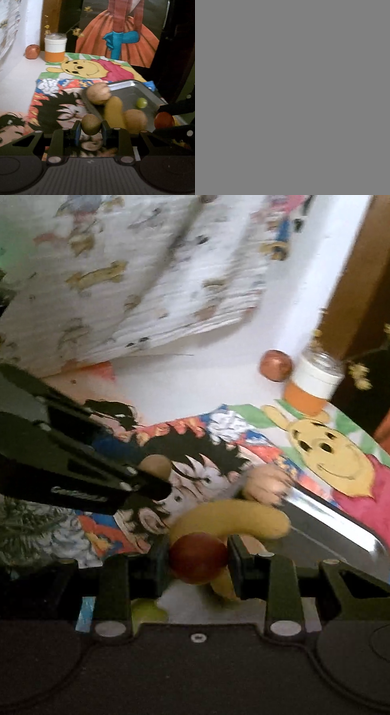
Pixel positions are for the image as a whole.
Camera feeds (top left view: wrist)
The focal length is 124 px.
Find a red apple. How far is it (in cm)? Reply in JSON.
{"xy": [32, 51], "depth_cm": 42.7}
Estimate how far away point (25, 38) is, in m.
0.454
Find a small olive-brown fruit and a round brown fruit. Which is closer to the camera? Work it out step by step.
Small olive-brown fruit: pixel (91, 124), depth ≈ 15.0 cm
Round brown fruit: pixel (98, 93), depth ≈ 25.5 cm
Comparison: 15.0 < 25.5
Answer: small olive-brown fruit
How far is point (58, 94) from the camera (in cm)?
29.7
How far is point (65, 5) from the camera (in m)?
0.550
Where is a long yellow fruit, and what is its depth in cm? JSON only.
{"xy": [113, 110], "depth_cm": 21.6}
